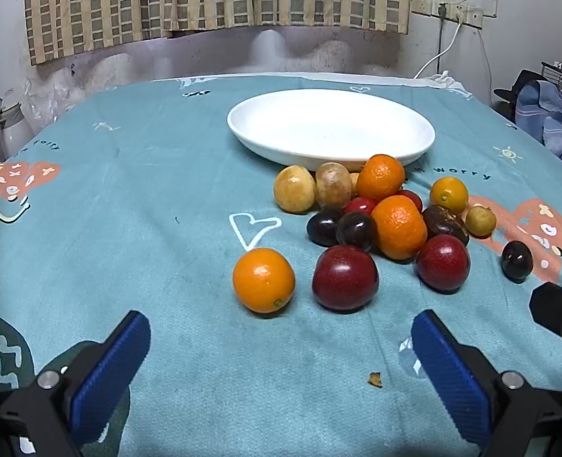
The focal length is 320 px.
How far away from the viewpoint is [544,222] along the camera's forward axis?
9.89 inches

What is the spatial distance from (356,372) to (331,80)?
2.033ft

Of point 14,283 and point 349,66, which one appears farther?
point 349,66

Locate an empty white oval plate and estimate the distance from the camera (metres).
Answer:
(331,127), 0.415 metres

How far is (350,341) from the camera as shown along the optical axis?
172 millimetres

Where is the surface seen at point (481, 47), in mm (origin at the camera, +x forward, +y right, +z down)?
(994, 852, -758)

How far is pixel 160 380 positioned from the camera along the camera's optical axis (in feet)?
0.494

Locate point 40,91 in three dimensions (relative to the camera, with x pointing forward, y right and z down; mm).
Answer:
(852, -889, -499)

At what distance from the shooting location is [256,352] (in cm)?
16.8

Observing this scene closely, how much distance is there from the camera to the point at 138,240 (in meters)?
0.239

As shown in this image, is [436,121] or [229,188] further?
[436,121]

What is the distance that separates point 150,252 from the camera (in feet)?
0.752

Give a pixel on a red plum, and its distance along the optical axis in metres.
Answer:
(346,279), 0.177 metres

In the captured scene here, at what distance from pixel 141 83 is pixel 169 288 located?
2.024ft

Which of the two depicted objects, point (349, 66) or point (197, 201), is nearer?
point (197, 201)

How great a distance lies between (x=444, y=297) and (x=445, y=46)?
1.250 metres

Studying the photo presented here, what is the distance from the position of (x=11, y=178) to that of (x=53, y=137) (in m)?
0.133

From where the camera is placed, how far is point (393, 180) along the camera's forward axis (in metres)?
0.244

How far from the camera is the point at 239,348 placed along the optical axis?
17.0 cm
